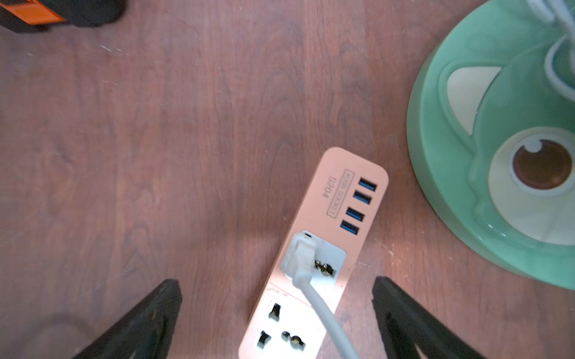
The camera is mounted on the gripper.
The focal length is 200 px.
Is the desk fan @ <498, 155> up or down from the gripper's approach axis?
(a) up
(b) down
(a)
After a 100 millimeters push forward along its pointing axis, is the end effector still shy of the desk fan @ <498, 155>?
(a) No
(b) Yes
(a)
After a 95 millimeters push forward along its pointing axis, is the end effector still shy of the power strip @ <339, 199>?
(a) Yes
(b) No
(b)
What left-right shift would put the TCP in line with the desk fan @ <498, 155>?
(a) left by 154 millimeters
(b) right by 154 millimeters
(b)
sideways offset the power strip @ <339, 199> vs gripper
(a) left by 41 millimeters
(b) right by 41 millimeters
(b)
